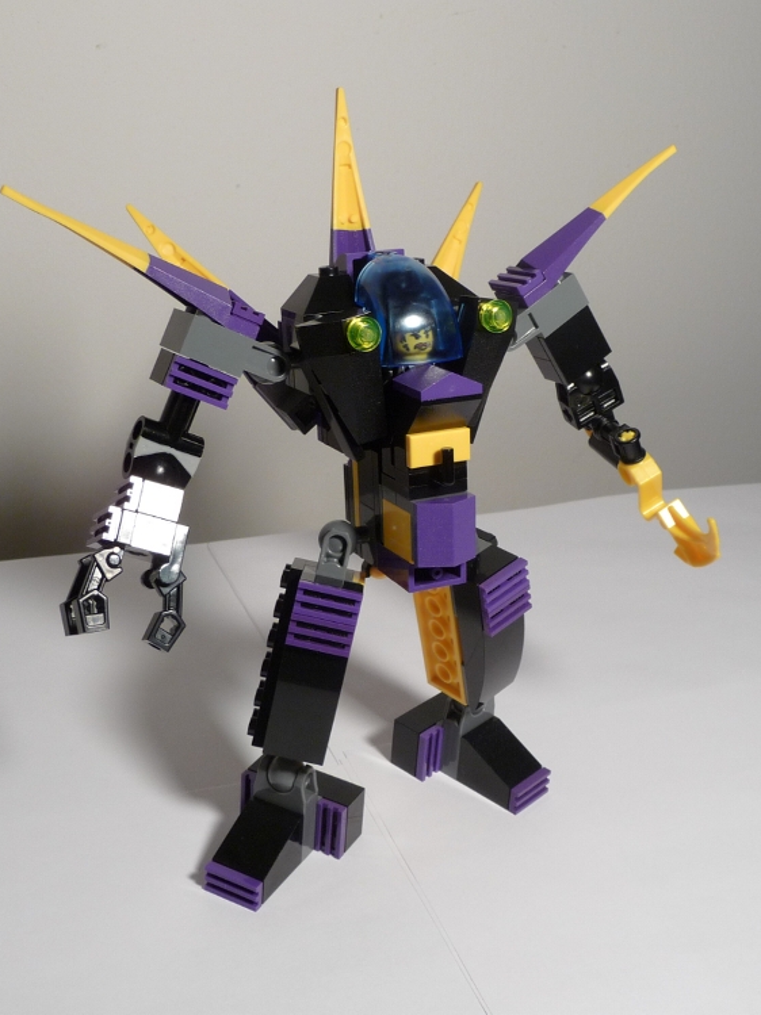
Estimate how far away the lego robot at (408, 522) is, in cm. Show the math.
Edges: (342, 89), (337, 859)
Real size: about 20.7 cm
Apparent size = sqrt((342 - 337)^2 + (859 - 89)^2) = 770 px
Focal length: about 1250 px
Depth = focal length * real size / apparent size = 1250 * 20.7 / 770 = 33.6 cm
